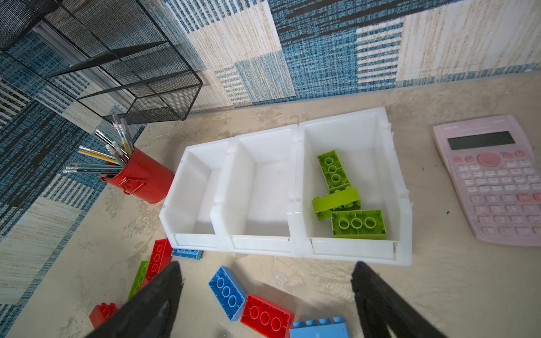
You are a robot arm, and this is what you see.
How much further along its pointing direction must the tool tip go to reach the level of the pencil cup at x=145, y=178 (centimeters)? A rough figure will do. 31 centimeters
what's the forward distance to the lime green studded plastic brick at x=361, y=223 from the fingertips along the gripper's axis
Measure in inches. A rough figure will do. 5 inches
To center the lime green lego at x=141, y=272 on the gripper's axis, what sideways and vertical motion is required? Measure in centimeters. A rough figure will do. left 24 centimeters, down 25 centimeters
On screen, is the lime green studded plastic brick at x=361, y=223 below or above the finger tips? above
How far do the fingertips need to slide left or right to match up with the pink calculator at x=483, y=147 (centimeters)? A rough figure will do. right 28 centimeters
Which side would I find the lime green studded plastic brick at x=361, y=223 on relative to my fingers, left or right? right
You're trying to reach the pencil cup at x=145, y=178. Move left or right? left
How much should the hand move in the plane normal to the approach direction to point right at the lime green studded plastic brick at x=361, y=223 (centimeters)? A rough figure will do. right 12 centimeters, down 9 centimeters
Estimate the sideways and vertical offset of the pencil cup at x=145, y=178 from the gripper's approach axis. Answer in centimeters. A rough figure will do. left 27 centimeters, down 13 centimeters
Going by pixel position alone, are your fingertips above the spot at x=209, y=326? yes
